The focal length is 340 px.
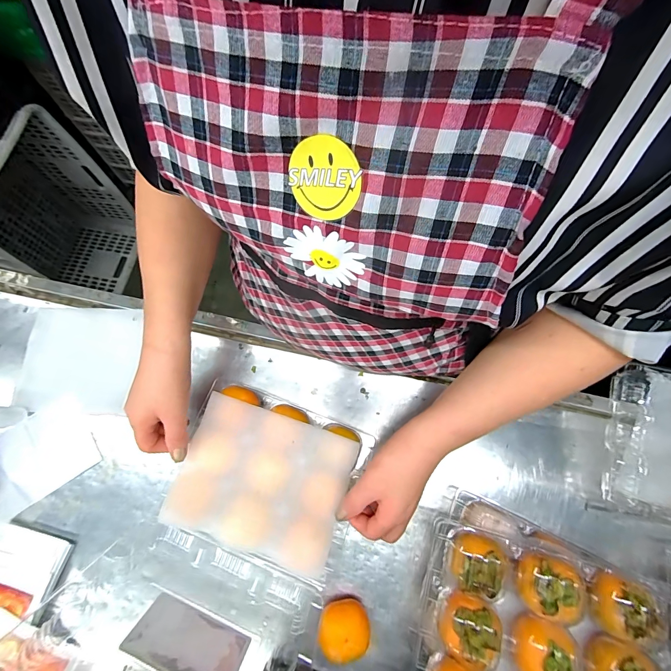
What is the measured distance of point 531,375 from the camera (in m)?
0.301

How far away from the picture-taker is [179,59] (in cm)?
16.2

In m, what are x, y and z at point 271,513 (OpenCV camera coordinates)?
(-0.072, 0.198, 0.384)

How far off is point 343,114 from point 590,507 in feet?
1.660

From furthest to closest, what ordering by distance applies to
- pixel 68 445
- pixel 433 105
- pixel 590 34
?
pixel 68 445 → pixel 433 105 → pixel 590 34

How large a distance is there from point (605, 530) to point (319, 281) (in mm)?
471

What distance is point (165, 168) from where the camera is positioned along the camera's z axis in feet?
0.699

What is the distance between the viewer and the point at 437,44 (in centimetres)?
12.6

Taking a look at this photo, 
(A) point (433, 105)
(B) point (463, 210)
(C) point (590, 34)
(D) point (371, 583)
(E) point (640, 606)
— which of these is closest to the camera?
(C) point (590, 34)

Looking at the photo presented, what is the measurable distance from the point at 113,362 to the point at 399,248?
18.13 inches

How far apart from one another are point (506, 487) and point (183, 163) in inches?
18.61

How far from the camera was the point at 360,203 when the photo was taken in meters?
0.172

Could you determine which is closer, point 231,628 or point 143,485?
point 231,628

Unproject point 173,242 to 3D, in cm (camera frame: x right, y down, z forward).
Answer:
(-16.7, -9.6, 35.4)

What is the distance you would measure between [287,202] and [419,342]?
19.7 centimetres

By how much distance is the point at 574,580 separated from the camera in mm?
316

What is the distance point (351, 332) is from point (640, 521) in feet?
1.345

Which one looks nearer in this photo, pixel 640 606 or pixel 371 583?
pixel 640 606

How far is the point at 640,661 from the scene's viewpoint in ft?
0.999

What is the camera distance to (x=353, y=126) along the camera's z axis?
15.5 centimetres

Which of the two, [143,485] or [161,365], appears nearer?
[161,365]

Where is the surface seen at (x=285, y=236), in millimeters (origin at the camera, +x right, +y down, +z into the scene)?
(-30, -58, 204)

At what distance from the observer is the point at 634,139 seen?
132 millimetres
